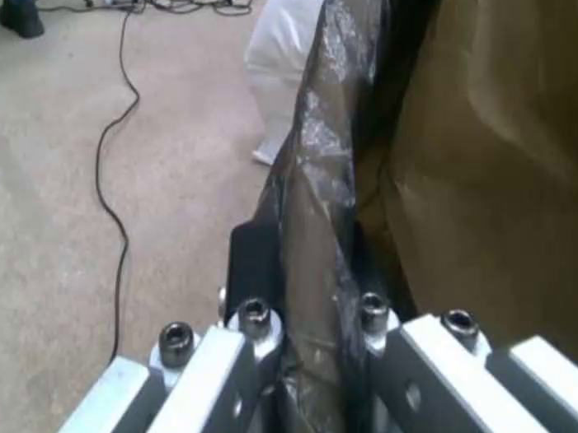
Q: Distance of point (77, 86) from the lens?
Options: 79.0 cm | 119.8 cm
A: 119.8 cm
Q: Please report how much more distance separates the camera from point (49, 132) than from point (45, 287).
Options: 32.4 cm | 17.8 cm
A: 32.4 cm
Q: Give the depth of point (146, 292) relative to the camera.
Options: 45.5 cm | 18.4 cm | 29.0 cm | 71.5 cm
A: 71.5 cm
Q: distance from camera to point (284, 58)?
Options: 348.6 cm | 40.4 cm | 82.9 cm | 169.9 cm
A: 82.9 cm
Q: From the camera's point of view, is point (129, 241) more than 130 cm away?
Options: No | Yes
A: No
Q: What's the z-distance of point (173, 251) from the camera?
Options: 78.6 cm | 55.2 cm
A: 78.6 cm
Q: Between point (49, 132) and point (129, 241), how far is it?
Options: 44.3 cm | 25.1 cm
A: 44.3 cm
